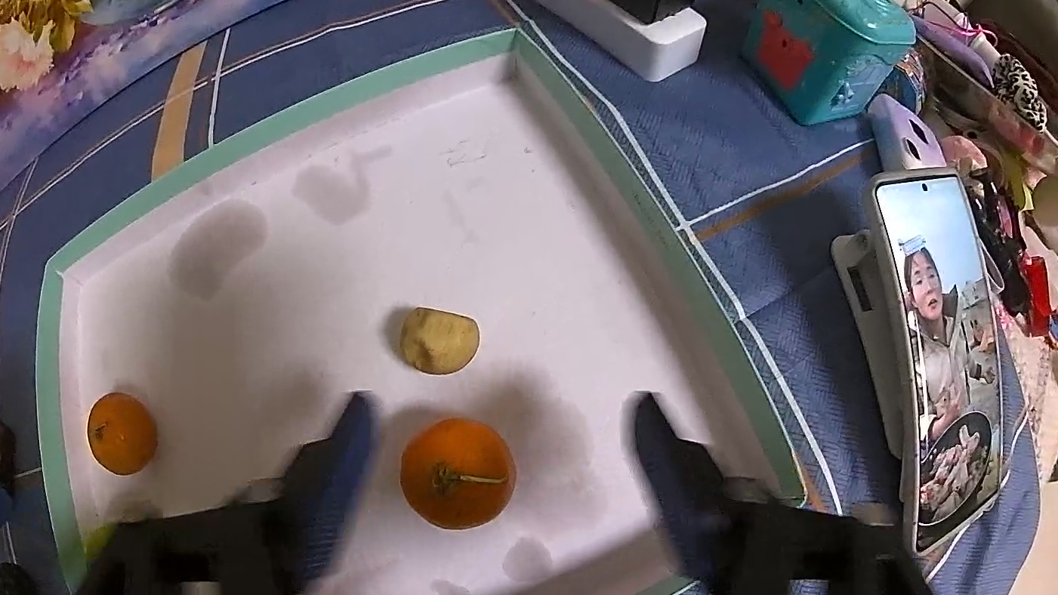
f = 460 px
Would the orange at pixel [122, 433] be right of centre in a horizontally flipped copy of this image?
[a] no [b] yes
b

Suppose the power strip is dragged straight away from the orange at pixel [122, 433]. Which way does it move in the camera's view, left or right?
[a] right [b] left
a

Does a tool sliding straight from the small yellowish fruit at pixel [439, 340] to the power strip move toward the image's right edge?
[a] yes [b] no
a

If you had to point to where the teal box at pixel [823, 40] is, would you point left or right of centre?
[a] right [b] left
a

